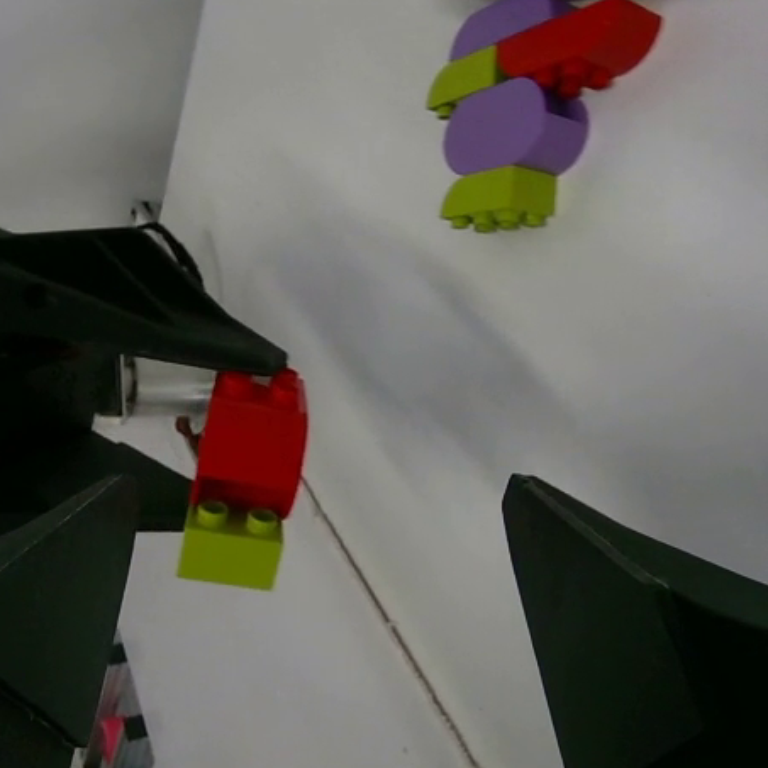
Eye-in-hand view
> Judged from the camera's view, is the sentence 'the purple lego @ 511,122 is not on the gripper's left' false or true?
True.
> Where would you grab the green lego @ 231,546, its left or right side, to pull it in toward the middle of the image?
Right.
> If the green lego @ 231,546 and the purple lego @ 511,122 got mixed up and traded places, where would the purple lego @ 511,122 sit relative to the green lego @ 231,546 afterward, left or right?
Left.
